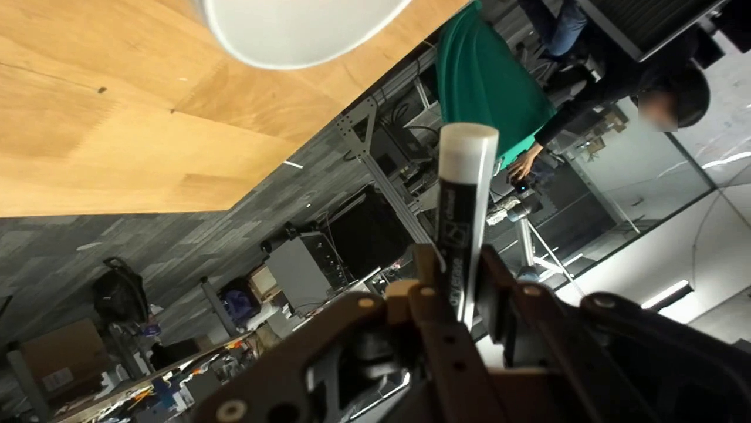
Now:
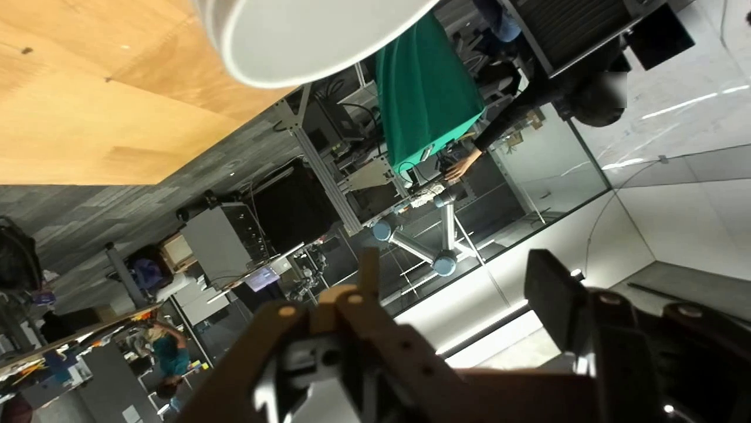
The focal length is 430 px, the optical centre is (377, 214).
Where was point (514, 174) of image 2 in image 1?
[599, 183]
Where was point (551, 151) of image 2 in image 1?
[639, 154]
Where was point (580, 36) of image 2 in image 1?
[655, 25]
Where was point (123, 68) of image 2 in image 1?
[184, 99]
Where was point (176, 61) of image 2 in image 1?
[230, 89]
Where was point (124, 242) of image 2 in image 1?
[216, 276]
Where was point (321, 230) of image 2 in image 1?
[396, 253]
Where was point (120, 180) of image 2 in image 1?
[196, 207]
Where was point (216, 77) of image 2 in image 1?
[269, 101]
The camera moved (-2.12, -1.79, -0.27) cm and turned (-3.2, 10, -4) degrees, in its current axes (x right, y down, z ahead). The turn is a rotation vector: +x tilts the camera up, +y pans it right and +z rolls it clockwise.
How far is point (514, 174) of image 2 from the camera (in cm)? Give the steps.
In image 1: (599, 183)
Lens distortion: small
Without the rotation = (599, 183) rotated by (3.2, -10, 4) degrees = (514, 174)
Disparity in x = 514 - 514 = 0 px, too small to triangulate
Depth ≈ 551.8 cm
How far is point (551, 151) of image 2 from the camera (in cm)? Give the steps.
In image 1: (639, 154)
Lens distortion: small
Without the rotation = (639, 154) rotated by (3.2, -10, 4) degrees = (551, 150)
Disparity in y = 150 - 151 = -1 px, too small to triangulate
Depth ≈ 523.3 cm
